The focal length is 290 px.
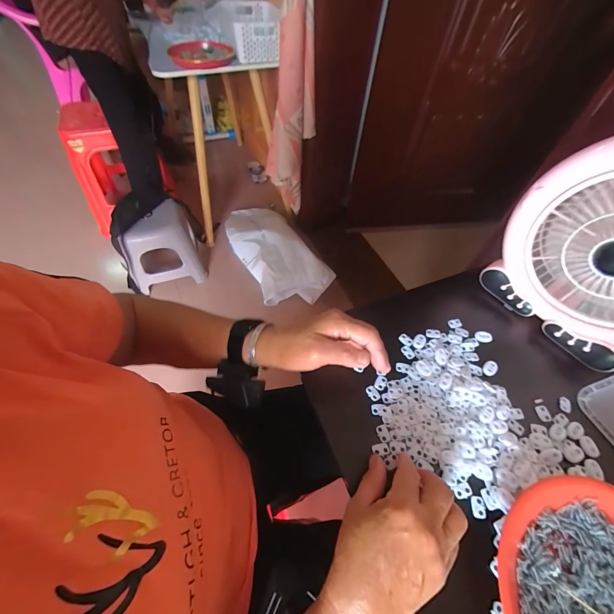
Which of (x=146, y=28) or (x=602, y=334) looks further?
(x=146, y=28)

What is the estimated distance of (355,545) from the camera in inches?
9.42

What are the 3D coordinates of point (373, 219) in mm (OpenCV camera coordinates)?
(382, -499, 1687)

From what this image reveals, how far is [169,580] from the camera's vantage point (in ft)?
0.671

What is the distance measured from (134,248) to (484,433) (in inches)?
47.29

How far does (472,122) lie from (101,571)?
1.666 metres

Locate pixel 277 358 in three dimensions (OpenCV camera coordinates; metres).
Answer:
(-0.031, 0.054, 0.308)

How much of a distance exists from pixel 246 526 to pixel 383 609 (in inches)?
6.47

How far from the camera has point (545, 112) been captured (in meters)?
1.199

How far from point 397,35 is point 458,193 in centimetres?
81.2

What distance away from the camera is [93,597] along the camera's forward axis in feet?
0.574

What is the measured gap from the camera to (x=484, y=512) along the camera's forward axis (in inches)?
11.91

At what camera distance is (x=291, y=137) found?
1116 mm

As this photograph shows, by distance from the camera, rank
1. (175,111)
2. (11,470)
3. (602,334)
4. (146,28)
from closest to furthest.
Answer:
1. (11,470)
2. (602,334)
3. (146,28)
4. (175,111)

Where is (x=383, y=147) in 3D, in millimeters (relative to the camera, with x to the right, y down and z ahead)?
(361, -755, 1395)

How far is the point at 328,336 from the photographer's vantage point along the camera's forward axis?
296mm

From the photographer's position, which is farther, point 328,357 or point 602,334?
point 602,334

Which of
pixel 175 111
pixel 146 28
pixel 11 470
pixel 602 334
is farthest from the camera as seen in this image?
pixel 175 111

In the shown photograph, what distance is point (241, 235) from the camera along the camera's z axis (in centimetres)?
139.1

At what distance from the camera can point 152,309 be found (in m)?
0.358

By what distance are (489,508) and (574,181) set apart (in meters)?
0.375

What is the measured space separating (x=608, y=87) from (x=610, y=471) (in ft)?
1.585
